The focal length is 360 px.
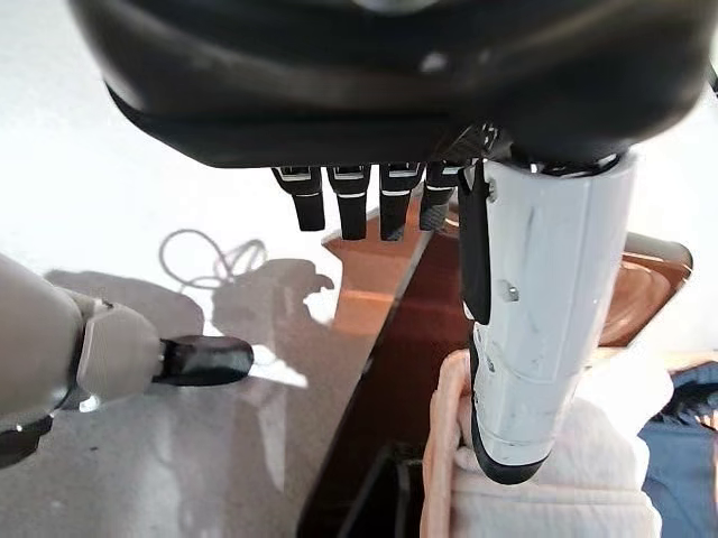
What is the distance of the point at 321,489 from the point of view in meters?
0.38

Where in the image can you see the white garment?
(572,481)

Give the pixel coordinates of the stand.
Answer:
(416, 337)

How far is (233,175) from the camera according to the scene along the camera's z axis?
1.851 feet

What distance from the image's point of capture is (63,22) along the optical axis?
0.56m
